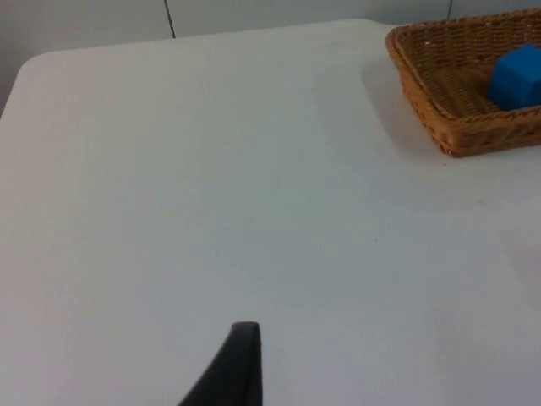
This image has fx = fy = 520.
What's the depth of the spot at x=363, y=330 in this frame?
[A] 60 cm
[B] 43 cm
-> [B]
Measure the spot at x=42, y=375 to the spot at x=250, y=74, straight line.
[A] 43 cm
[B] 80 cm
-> [A]
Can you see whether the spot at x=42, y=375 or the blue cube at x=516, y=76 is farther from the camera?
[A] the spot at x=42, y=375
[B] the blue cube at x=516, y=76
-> [B]
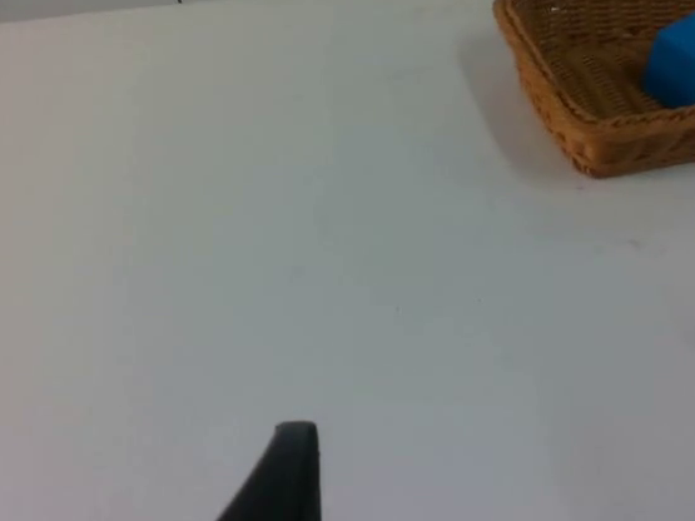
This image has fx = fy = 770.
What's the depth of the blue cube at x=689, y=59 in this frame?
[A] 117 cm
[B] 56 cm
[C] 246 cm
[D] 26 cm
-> [B]
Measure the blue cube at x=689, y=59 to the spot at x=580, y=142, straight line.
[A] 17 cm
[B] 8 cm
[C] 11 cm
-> [C]
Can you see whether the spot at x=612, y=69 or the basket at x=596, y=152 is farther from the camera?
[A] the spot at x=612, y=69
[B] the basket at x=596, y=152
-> [A]
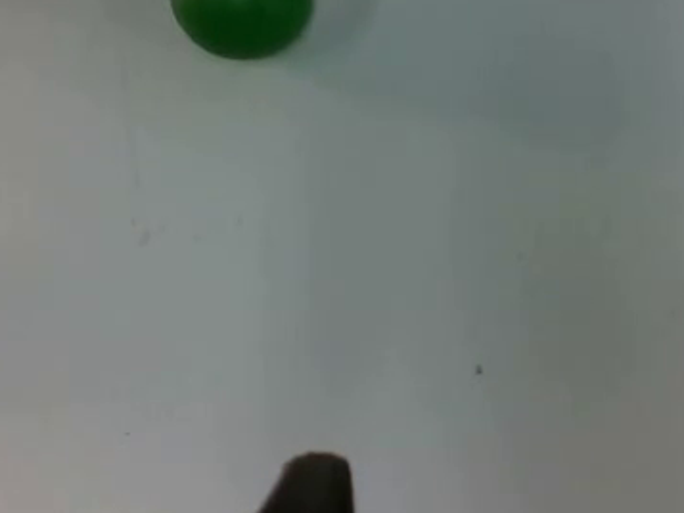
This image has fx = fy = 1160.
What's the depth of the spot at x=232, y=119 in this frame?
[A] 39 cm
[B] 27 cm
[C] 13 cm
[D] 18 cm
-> [A]
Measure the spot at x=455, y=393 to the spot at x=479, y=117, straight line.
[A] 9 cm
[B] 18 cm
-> [A]
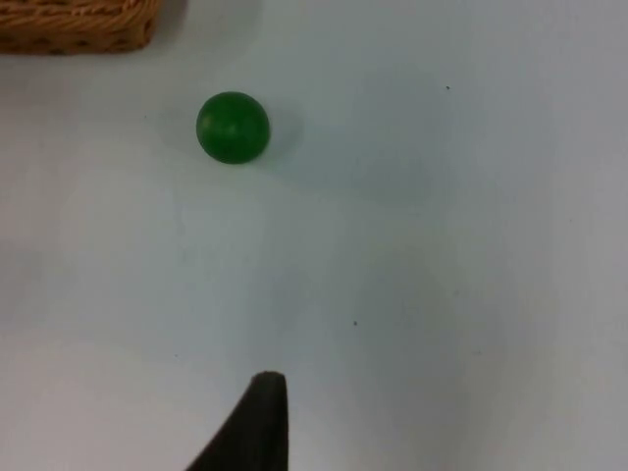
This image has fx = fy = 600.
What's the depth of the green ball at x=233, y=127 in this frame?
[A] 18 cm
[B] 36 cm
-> [B]
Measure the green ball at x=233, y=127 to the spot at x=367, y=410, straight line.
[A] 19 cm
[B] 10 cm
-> [A]
